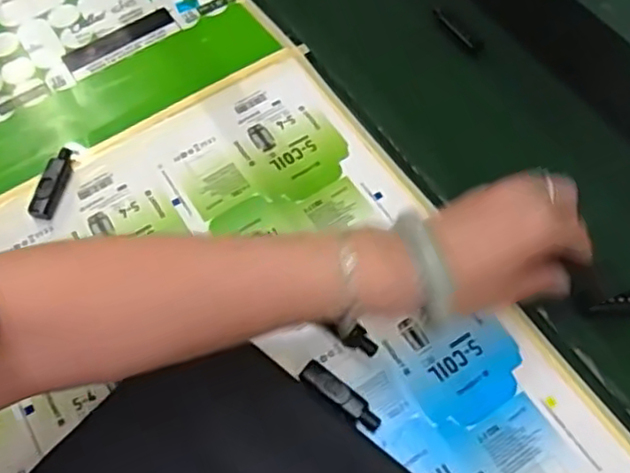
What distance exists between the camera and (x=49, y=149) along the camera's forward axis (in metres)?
0.51

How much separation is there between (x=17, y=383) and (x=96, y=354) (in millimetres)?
39

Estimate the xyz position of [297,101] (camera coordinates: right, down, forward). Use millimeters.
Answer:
(-14, -107, 521)

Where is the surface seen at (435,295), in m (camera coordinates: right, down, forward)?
(0.064, 0.031, 0.350)

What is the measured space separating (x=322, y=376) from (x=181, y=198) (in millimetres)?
172

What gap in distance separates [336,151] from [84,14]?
263 millimetres

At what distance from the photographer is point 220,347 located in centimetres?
35.4

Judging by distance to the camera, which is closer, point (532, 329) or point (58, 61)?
point (532, 329)

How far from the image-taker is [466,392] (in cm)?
41.2

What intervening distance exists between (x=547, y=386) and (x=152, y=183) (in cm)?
30.8

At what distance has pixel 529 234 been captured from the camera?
13.85 inches

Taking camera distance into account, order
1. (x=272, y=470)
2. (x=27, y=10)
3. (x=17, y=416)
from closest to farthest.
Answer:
(x=272, y=470)
(x=17, y=416)
(x=27, y=10)

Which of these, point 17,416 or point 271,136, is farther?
point 271,136

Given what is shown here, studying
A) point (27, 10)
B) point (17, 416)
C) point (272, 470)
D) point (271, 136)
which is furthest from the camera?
point (27, 10)

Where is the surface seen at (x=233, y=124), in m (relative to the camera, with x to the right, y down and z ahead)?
(-0.064, -0.087, 0.515)

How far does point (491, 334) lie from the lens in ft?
1.41

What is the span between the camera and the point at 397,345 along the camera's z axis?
0.43 meters

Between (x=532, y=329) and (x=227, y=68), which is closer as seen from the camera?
(x=532, y=329)

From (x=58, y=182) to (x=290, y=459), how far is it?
26.2 centimetres

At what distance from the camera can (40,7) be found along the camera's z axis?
1.897ft

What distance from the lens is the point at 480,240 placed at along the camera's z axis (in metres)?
0.35

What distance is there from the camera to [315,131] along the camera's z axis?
511mm

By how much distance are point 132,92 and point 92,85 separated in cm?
3.5
